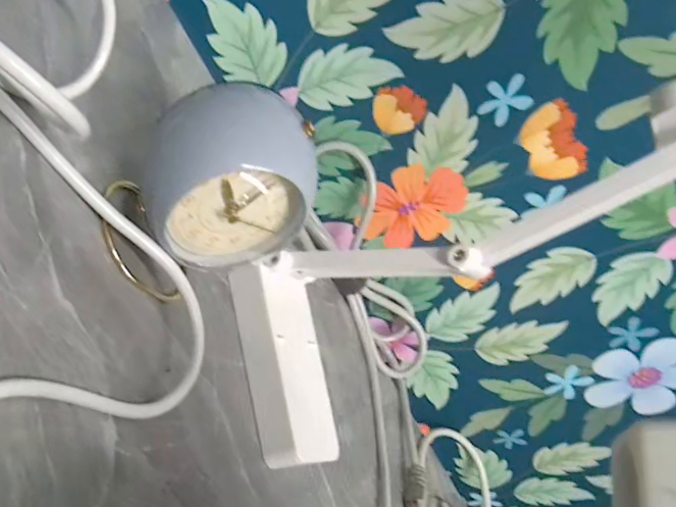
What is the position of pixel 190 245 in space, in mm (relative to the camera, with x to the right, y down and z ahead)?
(-75, -5, 361)

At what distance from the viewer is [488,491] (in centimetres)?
81.8

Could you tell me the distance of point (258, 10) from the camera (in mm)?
540

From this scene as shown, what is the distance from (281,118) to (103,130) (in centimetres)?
10.5

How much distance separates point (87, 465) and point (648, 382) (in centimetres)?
59.3

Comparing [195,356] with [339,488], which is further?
[339,488]

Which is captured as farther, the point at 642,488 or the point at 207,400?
the point at 207,400

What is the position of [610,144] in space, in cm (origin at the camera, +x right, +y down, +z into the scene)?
(17.5, -6.4, 61.4)

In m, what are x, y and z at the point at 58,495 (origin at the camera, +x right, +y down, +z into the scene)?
(-0.111, 0.092, 0.259)

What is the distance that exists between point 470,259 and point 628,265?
29.2 centimetres

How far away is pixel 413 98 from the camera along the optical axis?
586 mm

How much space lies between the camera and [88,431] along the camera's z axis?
0.947 ft

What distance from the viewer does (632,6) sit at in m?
0.561

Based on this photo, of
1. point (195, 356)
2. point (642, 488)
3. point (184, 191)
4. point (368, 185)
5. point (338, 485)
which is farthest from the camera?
point (368, 185)

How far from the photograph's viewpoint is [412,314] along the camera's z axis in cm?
69.1

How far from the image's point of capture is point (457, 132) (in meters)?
0.601

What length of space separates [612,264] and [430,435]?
0.662ft

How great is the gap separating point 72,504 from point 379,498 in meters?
0.361

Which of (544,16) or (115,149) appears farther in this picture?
(544,16)

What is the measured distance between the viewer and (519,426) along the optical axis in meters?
0.782

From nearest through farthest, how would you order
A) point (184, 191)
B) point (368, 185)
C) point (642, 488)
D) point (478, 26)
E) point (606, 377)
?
point (642, 488) < point (184, 191) < point (478, 26) < point (368, 185) < point (606, 377)

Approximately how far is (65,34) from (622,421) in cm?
62.9

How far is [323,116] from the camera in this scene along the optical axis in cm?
59.0
